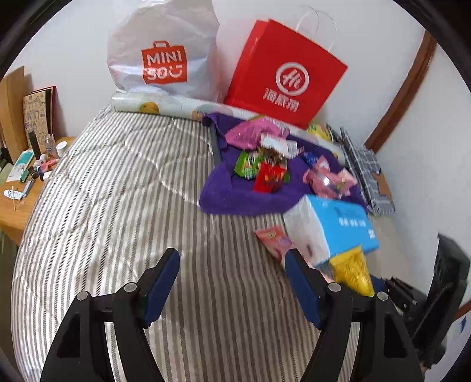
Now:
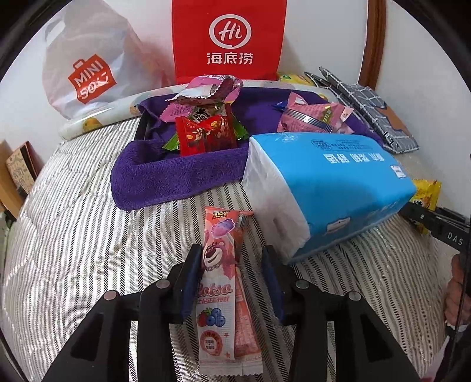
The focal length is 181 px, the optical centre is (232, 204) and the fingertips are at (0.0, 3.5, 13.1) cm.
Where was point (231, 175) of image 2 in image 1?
[279, 210]
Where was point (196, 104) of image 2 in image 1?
[272, 154]
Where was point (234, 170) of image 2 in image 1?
[283, 208]
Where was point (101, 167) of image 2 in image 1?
[168, 161]
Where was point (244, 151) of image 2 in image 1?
[294, 199]
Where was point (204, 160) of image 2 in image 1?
[274, 200]
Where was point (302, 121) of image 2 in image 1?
[323, 182]
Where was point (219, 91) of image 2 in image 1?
[292, 155]
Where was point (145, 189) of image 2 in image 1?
[232, 205]
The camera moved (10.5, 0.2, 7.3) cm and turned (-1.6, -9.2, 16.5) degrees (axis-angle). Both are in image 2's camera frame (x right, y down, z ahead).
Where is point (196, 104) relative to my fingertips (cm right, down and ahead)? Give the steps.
Same point in image 1: (272, 154)
Lens distortion: too large to triangulate
Depth by eye: about 15.8 cm
Right of the camera: about -3.6 cm
Down from the camera: about -10.0 cm
From the fingertips = (right, down, depth) - fingertips = (-3.6, -10.0, 15.8) - (0.0, 3.5, 13.1) = (-3.6, -13.5, 2.7) cm
If I closed now, would that point be between the fingertips? no
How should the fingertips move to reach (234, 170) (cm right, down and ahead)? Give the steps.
Same point in image 1: (283, 208)
Lens distortion: small
Without the rotation = (283, 208) rotated by (1.6, 9.2, -16.5) degrees = (314, 183)
Parallax in x = 314 - 234 = 80 px
Pixels from centre = 314 - 232 = 82 px
Depth = (focal length * move right - pixels from centre * move ahead) / parallax = (181 * 10.5 - 82 * 7.3) / 80 = (1900.5 - 598.6) / 80 = 1301.9 / 80 = 16.3 cm
Right of the camera = (x - centre x) * depth / focal length = (234 - 232) * 16.3 / 181 = 0.2 cm
Down from the camera = (y - centre y) * depth / focal length = (170 - 204) * 16.3 / 181 = -3.1 cm
From the fingertips = (right, down, depth) - fingertips = (0.2, -3.1, 16.3) - (0.0, 3.5, 13.1) = (0.2, -6.6, 3.2) cm
If I closed now, would that point be between the fingertips? no
